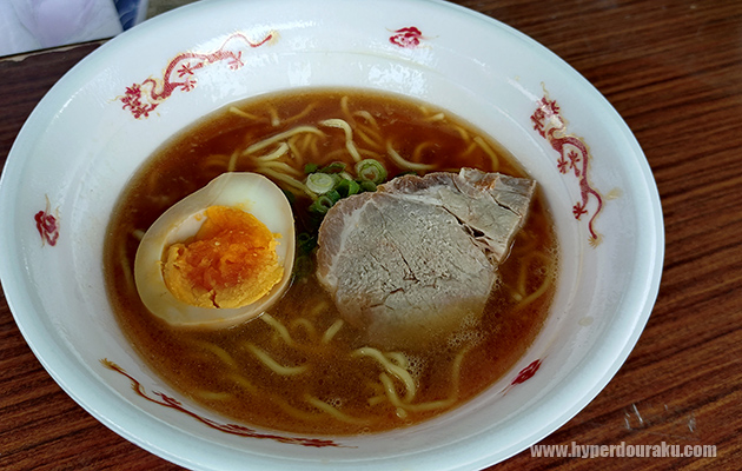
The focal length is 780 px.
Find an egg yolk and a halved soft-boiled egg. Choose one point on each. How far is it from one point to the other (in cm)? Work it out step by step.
Egg yolk: pixel (224, 261), depth ≈ 24.8 cm
Halved soft-boiled egg: pixel (218, 253), depth ≈ 24.8 cm
Gap in the image plane ≈ 0.3 cm
Depth gap = 24.8 − 24.8 = 0.0 cm
Total distance = √(gap in the image plane² + depth gap²) = √(0.3² + 0.0²) = 0.3 cm
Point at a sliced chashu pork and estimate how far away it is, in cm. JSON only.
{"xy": [421, 253], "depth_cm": 26.4}
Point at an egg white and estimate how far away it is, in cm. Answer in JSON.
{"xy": [190, 224], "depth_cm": 25.9}
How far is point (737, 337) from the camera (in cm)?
24.7
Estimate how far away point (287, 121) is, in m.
0.300
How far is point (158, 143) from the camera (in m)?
0.282
